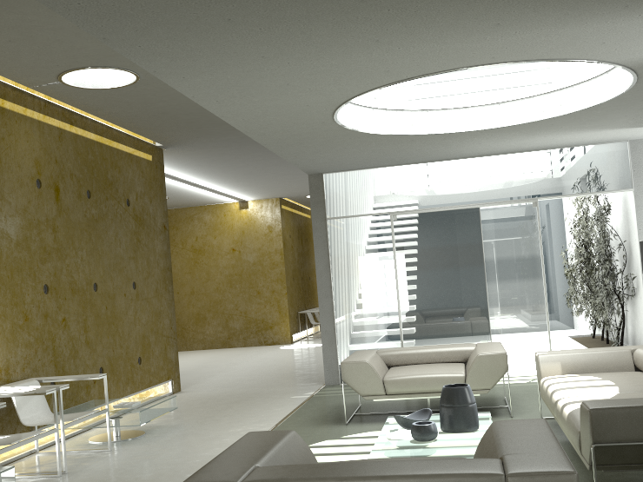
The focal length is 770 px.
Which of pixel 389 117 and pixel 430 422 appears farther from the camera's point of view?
pixel 389 117

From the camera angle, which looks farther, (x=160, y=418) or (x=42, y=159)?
(x=160, y=418)

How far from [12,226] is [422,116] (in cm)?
400

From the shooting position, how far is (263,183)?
1485 centimetres

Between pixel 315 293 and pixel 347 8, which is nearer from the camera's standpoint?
pixel 347 8

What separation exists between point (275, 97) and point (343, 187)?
13.5 feet

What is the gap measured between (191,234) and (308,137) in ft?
34.9

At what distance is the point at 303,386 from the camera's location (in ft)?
32.4

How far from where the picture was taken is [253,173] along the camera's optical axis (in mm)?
13404

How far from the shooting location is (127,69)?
22.1ft

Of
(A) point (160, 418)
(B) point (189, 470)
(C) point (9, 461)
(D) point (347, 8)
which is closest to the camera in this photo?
(D) point (347, 8)

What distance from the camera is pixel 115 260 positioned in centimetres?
873

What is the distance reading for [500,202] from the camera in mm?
9406

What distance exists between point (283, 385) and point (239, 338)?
7.37 meters

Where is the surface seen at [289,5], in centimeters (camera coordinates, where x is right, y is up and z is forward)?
(-16, 118, 390)

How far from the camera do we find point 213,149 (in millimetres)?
10896

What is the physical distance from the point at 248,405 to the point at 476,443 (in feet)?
13.7

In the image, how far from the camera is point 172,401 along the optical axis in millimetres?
7507

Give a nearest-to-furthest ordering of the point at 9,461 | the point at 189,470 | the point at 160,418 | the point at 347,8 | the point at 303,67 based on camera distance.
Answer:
the point at 347,8 < the point at 303,67 < the point at 189,470 < the point at 9,461 < the point at 160,418

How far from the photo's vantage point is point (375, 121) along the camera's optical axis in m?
7.42

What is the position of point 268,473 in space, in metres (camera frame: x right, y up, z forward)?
(-0.21, -0.90, 2.95)

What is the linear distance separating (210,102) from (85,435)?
3704mm

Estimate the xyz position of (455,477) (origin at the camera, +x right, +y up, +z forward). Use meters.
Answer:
(0.48, -0.84, 2.74)
